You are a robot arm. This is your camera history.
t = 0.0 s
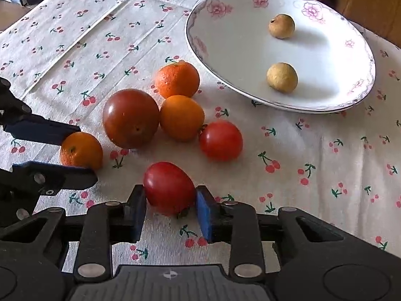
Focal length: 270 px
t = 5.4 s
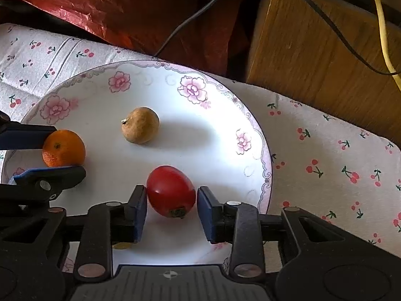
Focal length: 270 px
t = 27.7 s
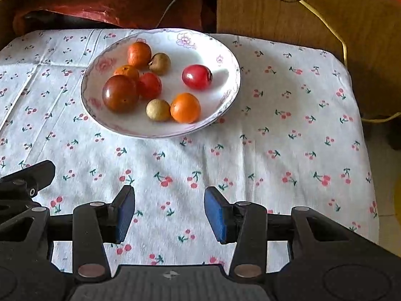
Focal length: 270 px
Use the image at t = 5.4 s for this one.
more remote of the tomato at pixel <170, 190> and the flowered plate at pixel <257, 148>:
flowered plate
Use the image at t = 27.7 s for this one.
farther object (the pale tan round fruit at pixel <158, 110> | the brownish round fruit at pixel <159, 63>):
brownish round fruit
